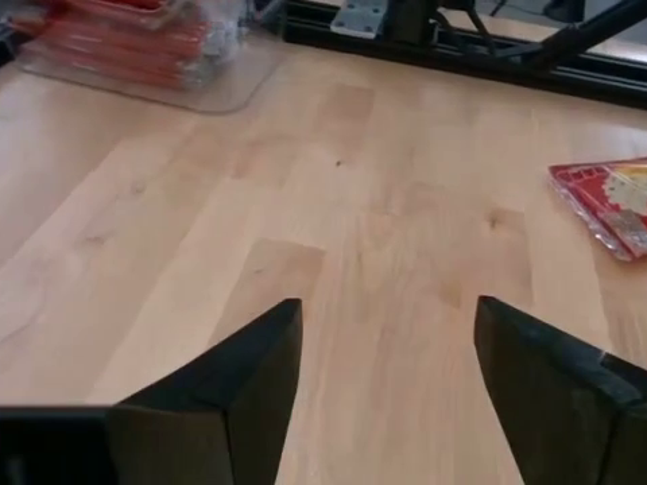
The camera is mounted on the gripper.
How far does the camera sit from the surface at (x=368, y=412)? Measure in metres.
0.224 m
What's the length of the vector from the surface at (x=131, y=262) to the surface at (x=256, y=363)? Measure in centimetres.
23.9 cm
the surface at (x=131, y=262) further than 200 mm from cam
yes
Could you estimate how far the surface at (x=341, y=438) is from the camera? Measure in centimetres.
21.6 cm
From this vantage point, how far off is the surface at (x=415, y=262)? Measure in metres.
0.292 m
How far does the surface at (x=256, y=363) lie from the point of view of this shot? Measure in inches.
2.8 in
